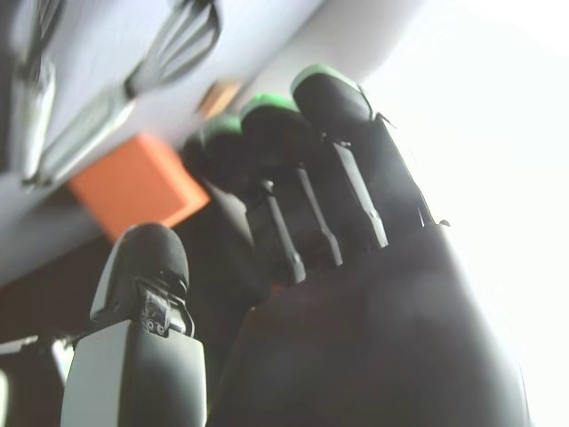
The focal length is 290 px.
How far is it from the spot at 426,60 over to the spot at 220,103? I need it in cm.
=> 25
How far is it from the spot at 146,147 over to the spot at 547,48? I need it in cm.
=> 44
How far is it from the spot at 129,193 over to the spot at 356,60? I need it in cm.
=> 32
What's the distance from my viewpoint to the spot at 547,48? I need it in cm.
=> 28
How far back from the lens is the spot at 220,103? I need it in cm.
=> 38
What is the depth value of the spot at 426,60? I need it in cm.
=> 32
